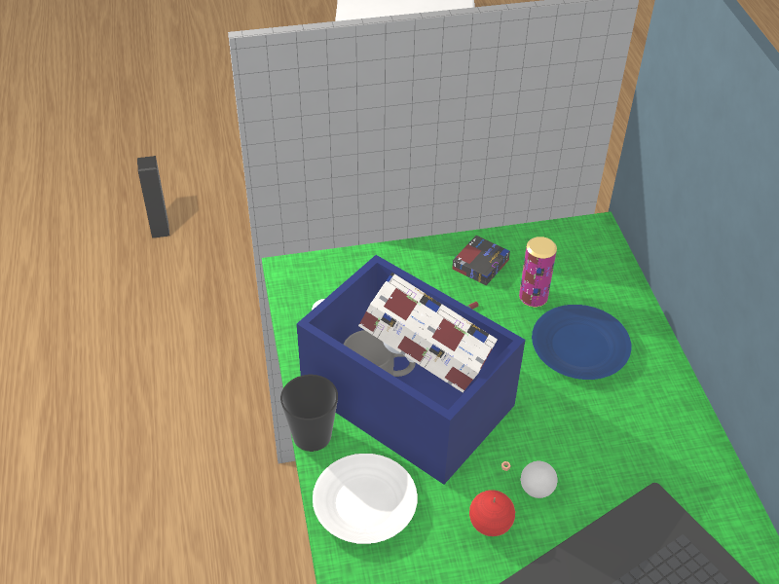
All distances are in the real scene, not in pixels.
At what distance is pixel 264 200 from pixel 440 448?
2.255 feet

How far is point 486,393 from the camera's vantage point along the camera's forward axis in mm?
1600

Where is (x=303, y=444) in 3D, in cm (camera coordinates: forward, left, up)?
(167.0, 13.8, -24.4)

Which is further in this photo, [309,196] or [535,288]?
[309,196]

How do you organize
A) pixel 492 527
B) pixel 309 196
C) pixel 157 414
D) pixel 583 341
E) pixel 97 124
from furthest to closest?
pixel 97 124 > pixel 157 414 > pixel 309 196 > pixel 583 341 > pixel 492 527

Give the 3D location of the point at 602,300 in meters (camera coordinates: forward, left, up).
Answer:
(1.923, -0.392, -0.015)

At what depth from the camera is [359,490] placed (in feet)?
5.355

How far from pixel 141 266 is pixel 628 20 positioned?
1780 millimetres

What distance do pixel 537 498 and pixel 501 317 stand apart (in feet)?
1.249

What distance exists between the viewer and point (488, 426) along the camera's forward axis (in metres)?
1.690

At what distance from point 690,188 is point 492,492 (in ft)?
1.985

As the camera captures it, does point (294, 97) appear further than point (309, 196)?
No

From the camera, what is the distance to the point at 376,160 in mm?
2013

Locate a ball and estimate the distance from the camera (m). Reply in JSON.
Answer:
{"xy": [538, 479], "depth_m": 1.593}

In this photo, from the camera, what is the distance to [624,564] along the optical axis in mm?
1541

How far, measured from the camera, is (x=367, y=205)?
2.095m

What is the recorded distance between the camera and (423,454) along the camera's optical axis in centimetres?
163.1

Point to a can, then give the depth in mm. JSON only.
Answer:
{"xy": [537, 271], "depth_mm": 1837}

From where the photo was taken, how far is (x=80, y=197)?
11.055 ft
